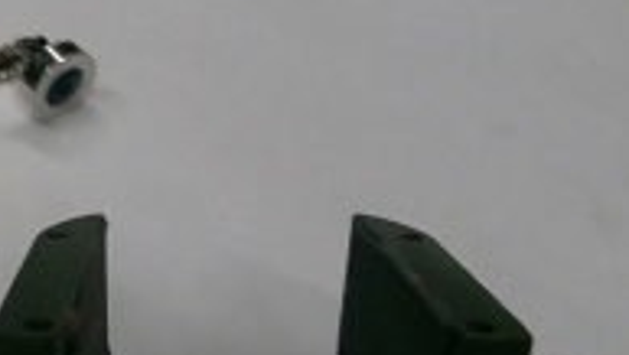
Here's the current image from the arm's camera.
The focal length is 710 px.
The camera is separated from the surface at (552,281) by 0.157 metres.
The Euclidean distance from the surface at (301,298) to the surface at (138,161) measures 0.048 metres.
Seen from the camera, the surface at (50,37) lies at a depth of 0.177 metres.
